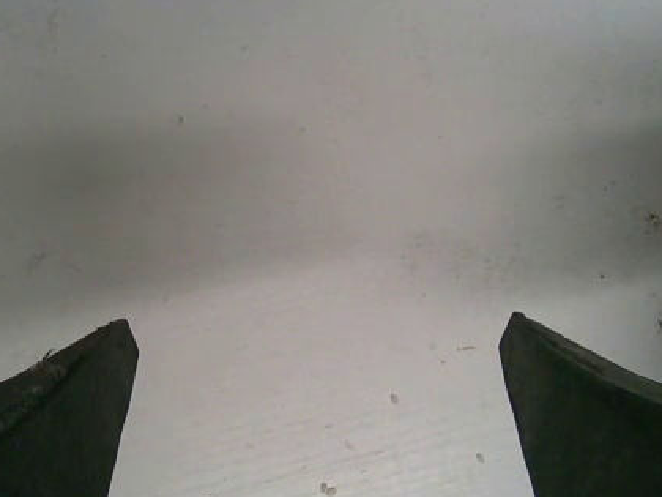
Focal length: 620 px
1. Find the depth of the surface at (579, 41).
348 mm
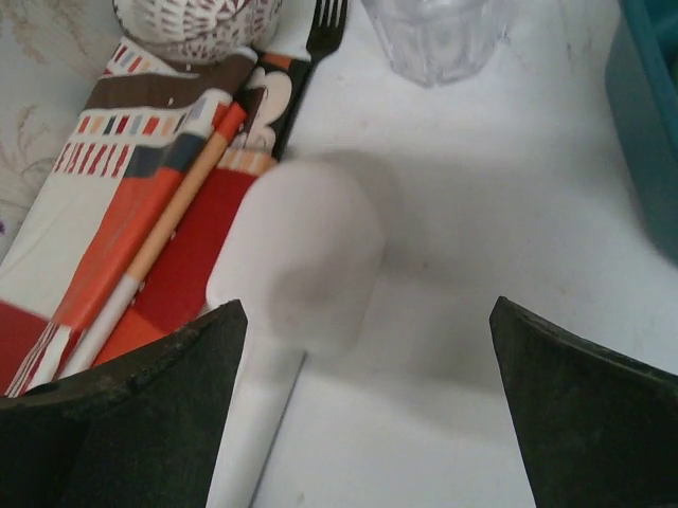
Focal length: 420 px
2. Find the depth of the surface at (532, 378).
108 mm
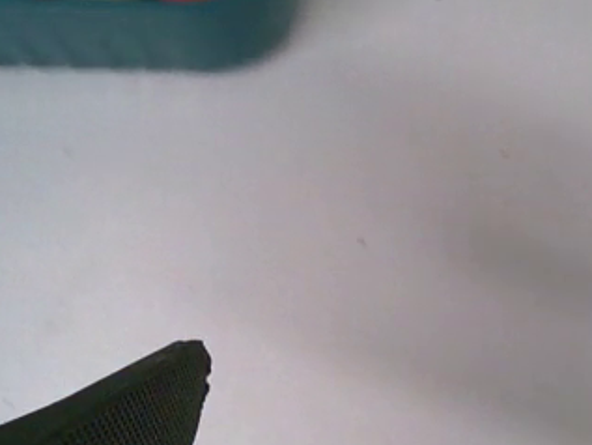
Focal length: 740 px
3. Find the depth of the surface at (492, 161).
306 mm
